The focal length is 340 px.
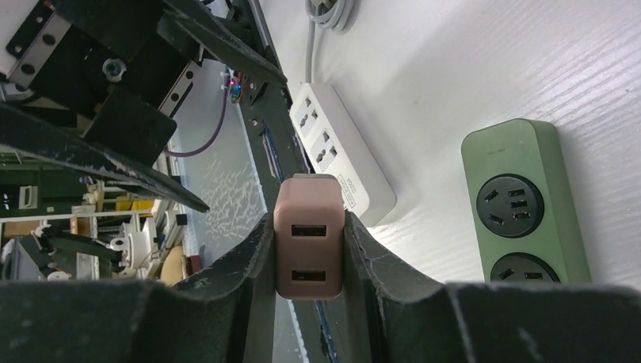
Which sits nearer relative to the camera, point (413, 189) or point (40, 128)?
point (40, 128)

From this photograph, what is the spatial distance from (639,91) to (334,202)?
0.170 metres

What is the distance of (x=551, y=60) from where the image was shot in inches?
8.01

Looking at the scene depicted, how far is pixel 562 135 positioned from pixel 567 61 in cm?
4.2

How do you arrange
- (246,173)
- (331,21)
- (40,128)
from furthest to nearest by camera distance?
(246,173), (331,21), (40,128)

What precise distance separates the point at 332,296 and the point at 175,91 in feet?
0.632

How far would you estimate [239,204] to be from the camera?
0.565m

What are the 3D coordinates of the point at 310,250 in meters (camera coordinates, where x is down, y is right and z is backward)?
(0.025, -0.004, -0.124)

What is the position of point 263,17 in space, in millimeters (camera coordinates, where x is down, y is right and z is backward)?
(-242, -84, -500)

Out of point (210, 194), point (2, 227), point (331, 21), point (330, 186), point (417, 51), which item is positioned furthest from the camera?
point (2, 227)

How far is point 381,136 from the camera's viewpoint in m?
0.313

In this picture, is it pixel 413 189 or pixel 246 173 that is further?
pixel 246 173

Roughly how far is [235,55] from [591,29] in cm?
20.0

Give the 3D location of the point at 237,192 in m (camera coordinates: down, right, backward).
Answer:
(0.018, -0.140, -0.573)

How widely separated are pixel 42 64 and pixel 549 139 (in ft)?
0.939

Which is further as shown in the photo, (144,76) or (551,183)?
(144,76)

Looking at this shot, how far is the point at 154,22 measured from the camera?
8.29 inches

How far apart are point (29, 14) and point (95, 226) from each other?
15.553 feet

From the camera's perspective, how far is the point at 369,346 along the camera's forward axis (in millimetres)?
63

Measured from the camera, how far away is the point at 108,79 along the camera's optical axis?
21.6 centimetres

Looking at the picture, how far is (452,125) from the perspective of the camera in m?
0.256

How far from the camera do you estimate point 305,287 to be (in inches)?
5.04

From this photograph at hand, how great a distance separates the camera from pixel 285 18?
0.448 m
